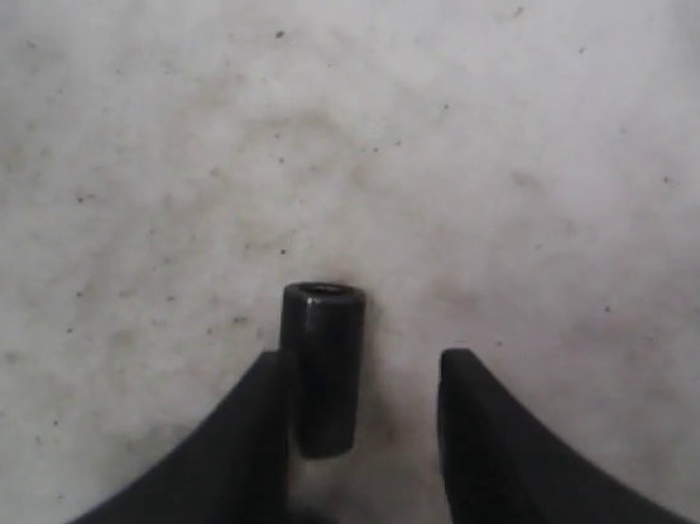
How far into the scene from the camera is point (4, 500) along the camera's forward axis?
151 mm

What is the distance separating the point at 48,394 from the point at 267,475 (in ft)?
0.26

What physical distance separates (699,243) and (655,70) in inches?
1.54

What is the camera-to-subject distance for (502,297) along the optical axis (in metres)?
0.14

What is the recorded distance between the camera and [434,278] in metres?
0.14

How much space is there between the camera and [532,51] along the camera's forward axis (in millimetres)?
132

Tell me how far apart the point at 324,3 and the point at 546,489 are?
0.11 metres

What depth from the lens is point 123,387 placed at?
14.6 centimetres

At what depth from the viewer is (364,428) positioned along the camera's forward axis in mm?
144

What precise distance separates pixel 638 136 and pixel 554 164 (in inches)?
0.75

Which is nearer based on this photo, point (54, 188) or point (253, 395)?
point (253, 395)

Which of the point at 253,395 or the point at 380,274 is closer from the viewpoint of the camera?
the point at 253,395

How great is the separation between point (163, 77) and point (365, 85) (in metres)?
0.04

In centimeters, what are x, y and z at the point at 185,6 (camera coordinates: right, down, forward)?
(-3.6, -5.6, 13.5)

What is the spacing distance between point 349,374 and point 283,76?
2.60 inches

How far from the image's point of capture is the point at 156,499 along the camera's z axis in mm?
72

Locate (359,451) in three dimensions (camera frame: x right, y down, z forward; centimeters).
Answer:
(0.2, 4.3, 14.5)

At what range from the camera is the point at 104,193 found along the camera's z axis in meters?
0.14

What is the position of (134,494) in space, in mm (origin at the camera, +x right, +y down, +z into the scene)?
(-24, 26, 73)

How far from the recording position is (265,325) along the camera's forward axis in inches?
5.60
